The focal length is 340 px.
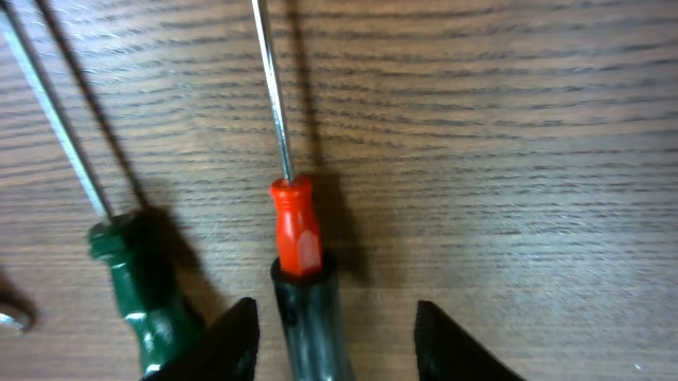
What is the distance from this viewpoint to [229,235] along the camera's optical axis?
0.333ft

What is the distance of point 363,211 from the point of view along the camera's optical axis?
3.73 inches

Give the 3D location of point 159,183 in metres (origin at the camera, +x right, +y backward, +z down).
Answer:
(-0.049, -0.096, -0.002)

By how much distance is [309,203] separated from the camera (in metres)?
0.08

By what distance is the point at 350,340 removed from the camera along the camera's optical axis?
0.380ft

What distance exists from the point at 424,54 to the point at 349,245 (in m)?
0.05

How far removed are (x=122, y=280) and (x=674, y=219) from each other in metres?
0.15

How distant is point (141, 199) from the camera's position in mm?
98

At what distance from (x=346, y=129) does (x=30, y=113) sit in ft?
0.27

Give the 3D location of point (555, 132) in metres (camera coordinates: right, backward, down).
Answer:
(0.053, -0.083, -0.014)

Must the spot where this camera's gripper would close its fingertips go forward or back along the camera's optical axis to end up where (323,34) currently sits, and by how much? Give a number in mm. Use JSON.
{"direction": "back", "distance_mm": 18}

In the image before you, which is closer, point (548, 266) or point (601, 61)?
point (601, 61)

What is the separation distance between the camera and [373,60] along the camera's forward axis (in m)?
0.08

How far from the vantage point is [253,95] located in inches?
3.30

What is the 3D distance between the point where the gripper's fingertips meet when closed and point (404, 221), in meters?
0.03

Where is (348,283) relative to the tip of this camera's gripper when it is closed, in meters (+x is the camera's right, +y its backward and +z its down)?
(0.004, -0.011, -0.006)

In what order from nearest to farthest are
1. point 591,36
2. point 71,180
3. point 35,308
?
1. point 591,36
2. point 71,180
3. point 35,308

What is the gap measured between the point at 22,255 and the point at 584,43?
0.17m

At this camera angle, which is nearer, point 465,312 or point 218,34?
point 218,34

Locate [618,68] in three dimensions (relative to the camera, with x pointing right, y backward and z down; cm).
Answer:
(6.3, -7.6, -2.7)

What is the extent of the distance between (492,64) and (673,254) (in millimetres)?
76

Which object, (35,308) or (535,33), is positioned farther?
(35,308)

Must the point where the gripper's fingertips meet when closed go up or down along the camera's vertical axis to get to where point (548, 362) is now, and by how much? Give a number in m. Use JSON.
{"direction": "down", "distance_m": 0.023}

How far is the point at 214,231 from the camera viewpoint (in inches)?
3.98

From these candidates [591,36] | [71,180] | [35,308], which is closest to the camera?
[591,36]

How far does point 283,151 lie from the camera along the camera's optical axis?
81 millimetres
